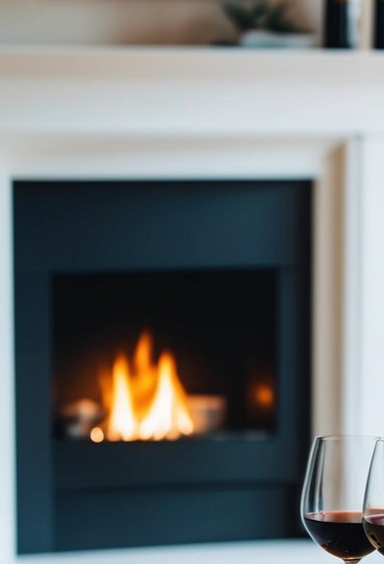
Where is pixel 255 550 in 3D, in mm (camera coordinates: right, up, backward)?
(175, -740, -4215)

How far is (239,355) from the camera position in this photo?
14.6 ft

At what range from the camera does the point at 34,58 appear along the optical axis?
3954 mm

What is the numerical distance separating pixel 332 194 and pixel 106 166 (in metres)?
0.65

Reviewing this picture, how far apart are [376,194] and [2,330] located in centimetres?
110

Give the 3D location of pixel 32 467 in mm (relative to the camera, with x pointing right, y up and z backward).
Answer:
(-433, -505, -4171)

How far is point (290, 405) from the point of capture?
14.2 ft

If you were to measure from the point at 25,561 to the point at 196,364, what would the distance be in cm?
76

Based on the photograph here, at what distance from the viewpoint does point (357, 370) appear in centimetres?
429

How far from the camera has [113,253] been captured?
4.18 m

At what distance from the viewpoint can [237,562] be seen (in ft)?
13.4

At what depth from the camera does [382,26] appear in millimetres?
4212

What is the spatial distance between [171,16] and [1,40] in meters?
0.47

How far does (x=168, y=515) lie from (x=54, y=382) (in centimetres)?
49

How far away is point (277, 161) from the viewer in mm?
4244

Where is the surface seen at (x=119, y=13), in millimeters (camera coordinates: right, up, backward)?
(-198, 734, -4195)

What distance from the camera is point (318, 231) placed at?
4290mm

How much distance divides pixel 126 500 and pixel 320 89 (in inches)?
49.3
